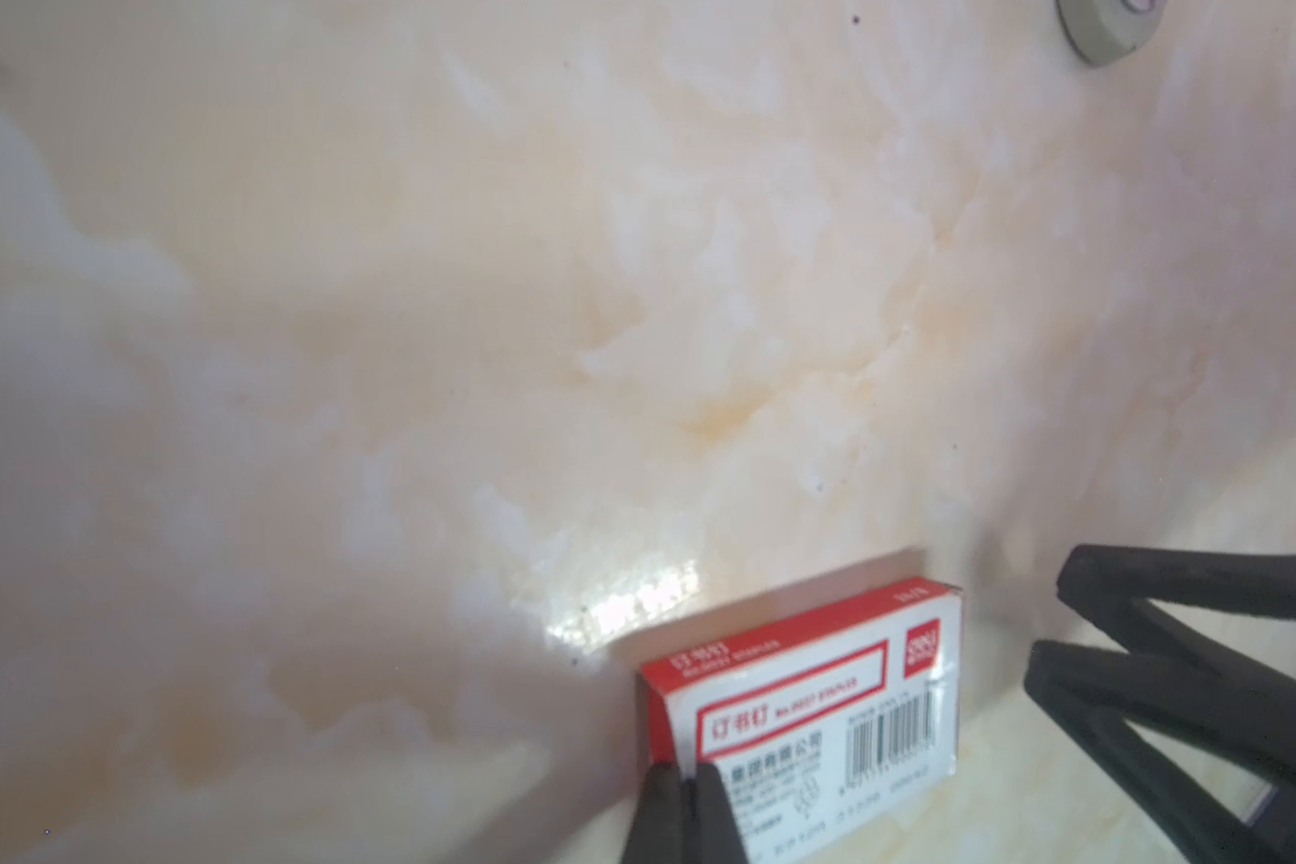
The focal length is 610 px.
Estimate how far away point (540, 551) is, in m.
0.09
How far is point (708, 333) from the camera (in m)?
0.10
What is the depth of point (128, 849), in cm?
6.7
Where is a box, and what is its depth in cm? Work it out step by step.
Pixel: (820, 702)
Edge pixels: (787, 619), (853, 829)
Size in pixels = √((853 − 787)² + (829 − 619)²) = 220 px
True size ≈ 4.1 cm
Distance = focal length × true size ÷ size in pixels = 610 × 4.1 ÷ 220 = 11.4 cm
